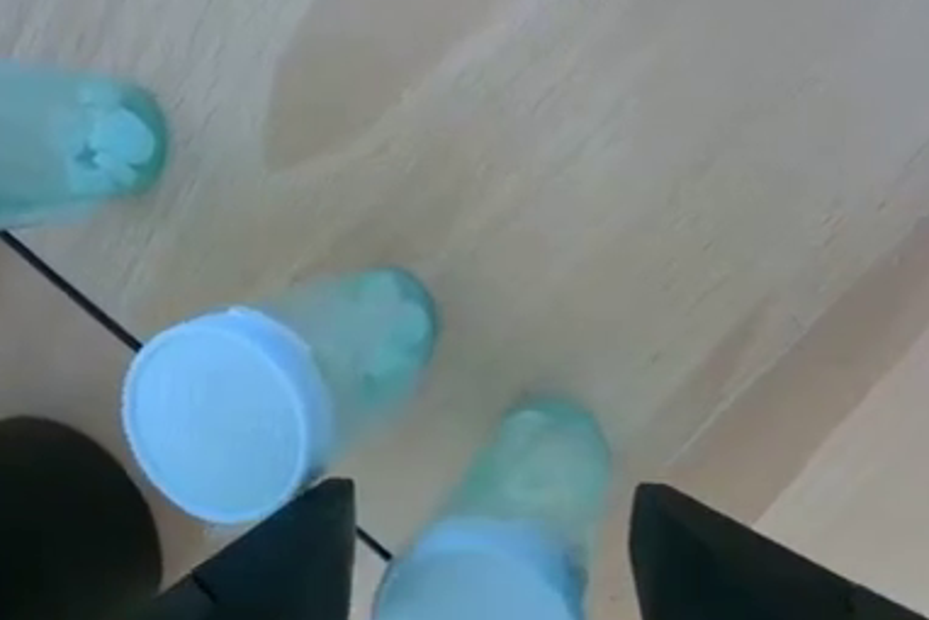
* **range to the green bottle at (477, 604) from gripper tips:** 1.9 cm
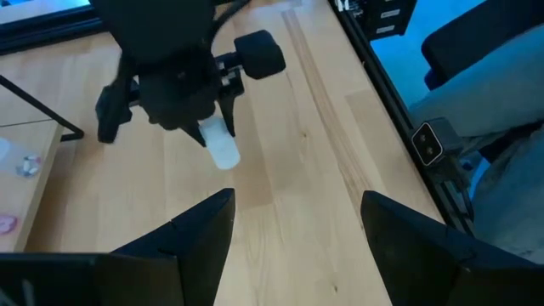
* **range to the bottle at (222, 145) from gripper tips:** 23.8 cm
